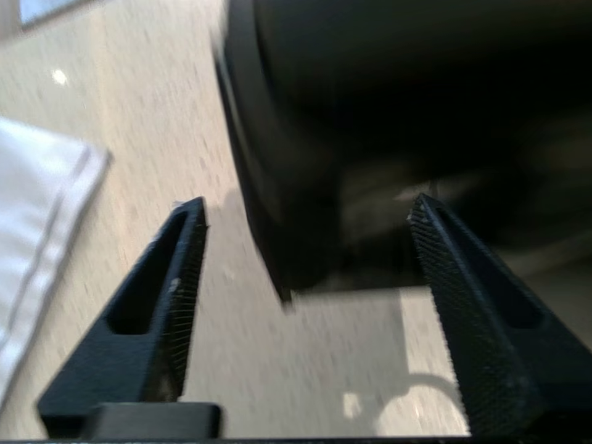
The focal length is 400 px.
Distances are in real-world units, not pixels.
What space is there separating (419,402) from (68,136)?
0.260 metres

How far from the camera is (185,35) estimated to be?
10.10 inches

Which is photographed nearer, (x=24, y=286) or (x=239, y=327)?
(x=239, y=327)

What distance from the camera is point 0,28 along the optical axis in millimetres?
1504

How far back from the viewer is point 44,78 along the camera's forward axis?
27.0 cm

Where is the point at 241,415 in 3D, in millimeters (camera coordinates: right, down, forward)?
(-28, 97, 194)

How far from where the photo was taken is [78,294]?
0.225 meters

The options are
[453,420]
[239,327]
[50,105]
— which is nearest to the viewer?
[453,420]

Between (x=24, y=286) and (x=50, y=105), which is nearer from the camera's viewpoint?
(x=24, y=286)

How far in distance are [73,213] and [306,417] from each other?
0.580ft

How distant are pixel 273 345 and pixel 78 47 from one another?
0.246 m

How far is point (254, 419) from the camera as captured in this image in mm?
192

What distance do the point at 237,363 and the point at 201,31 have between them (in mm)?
207

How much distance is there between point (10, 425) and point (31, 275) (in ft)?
0.283

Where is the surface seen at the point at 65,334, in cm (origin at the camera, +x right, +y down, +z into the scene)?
(-13.5, 6.6, 22.0)

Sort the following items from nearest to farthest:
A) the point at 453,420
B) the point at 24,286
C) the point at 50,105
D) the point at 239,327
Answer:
the point at 453,420 < the point at 239,327 < the point at 24,286 < the point at 50,105

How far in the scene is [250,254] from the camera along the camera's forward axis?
21.3 centimetres

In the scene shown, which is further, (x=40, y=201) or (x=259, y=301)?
(x=40, y=201)

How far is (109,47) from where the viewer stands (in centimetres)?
26.6

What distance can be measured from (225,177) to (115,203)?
0.235 ft

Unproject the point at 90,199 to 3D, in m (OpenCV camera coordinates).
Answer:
(-0.130, -0.014, 0.239)

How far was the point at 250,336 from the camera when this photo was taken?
0.202 metres

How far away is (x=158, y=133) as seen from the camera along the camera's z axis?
242 millimetres
